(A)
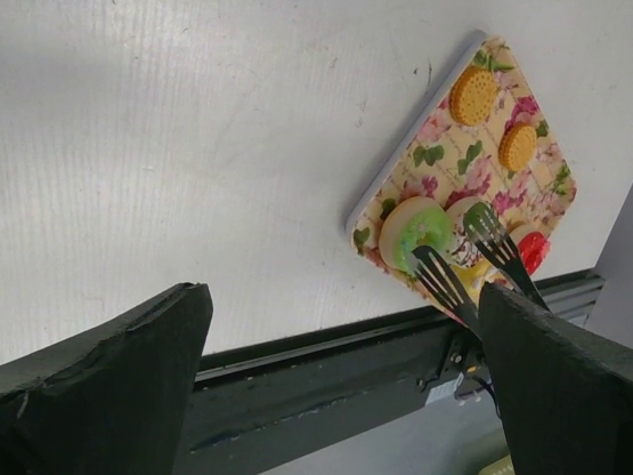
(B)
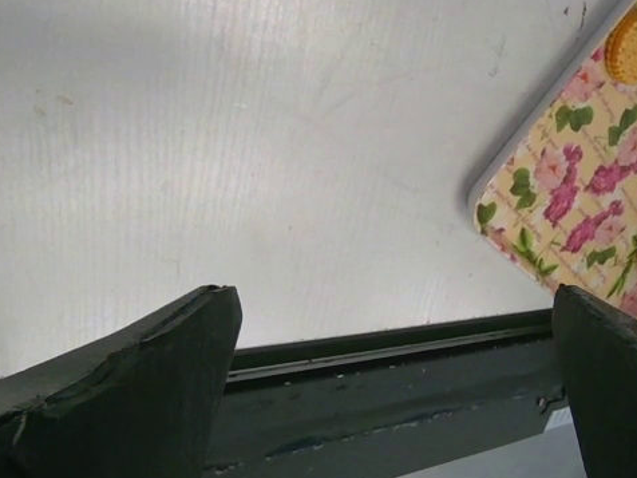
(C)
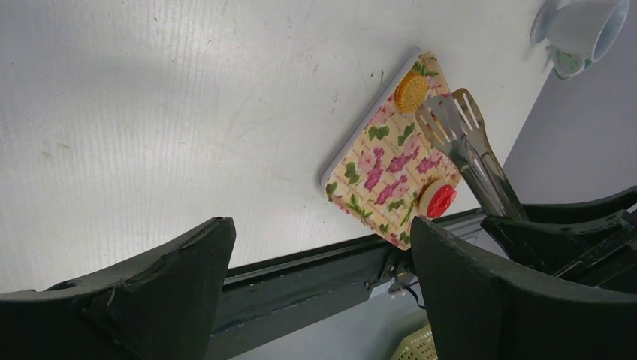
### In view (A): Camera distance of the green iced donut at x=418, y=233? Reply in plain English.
The camera depth at the green iced donut at x=418, y=233 is 0.413 m.

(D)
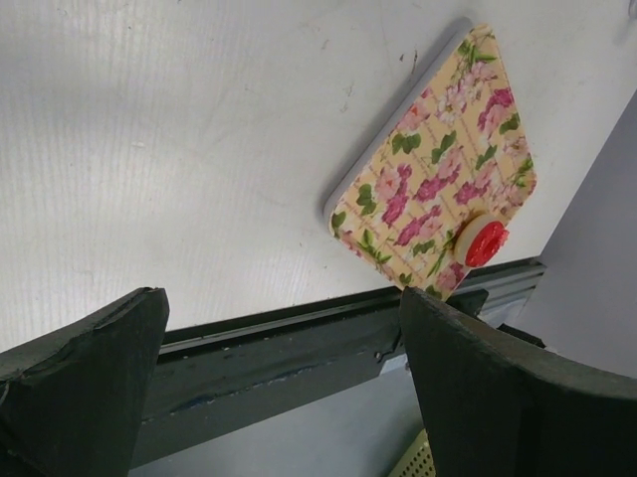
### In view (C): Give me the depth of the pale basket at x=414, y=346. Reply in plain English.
The camera is separated from the pale basket at x=414, y=346 by 0.855 m.

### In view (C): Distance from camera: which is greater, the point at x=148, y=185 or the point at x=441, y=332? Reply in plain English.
Given the point at x=148, y=185 and the point at x=441, y=332, the farther one from the lens is the point at x=148, y=185.

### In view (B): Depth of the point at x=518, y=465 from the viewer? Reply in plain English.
The point at x=518, y=465 has a depth from the camera of 0.604 m.

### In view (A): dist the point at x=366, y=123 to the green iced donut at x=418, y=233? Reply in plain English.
In the real scene, the point at x=366, y=123 and the green iced donut at x=418, y=233 are separated by 0.103 m, point to point.

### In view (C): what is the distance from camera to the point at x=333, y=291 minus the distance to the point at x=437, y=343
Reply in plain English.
The distance from the camera to the point at x=333, y=291 exceeds that to the point at x=437, y=343 by 0.416 m.

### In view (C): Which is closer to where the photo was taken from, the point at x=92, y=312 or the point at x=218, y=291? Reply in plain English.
Of the point at x=92, y=312 and the point at x=218, y=291, nearest the camera position is the point at x=92, y=312.

